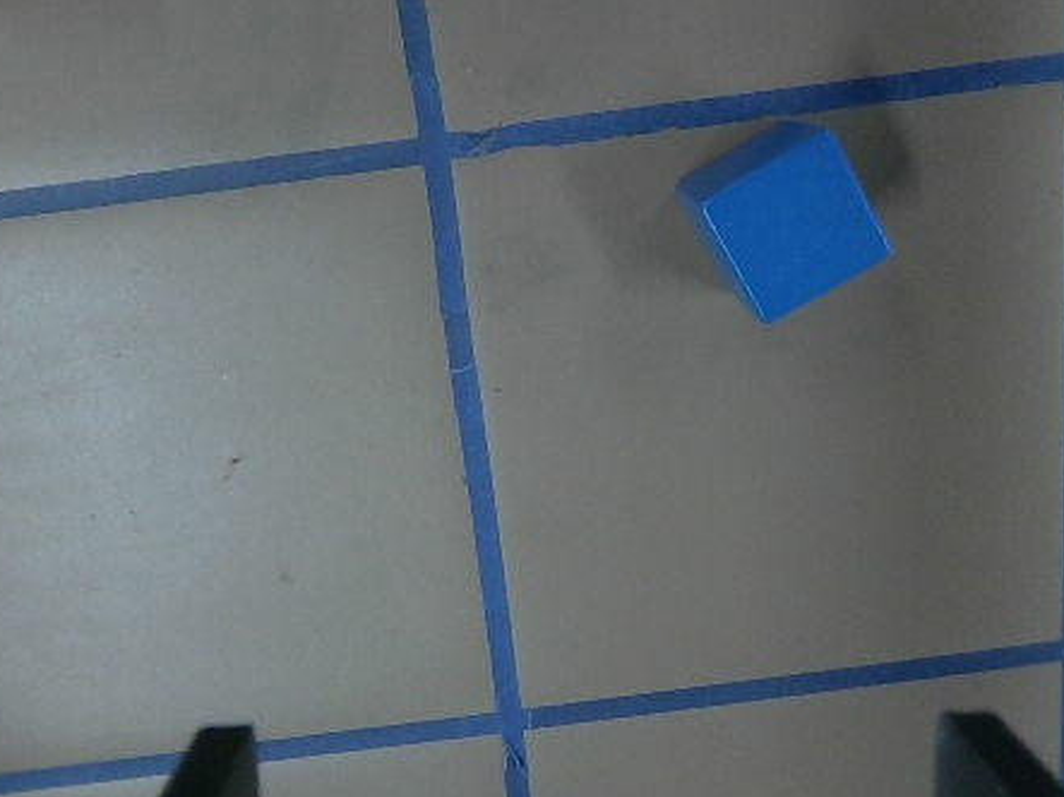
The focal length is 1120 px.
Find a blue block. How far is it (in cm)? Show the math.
Position in the image: (784, 222)
Opposite edges: (745, 144), (830, 292)
Span in pixels = √((830 − 745)² + (292 − 144)²) = 171 px
Physical span ≈ 6.0 cm
Depth = focal length × physical span ÷ span in pixels = 1120 × 6.0 ÷ 171 = 39.3 cm
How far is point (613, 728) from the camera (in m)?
0.470
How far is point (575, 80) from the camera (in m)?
0.402
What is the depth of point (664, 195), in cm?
41.4
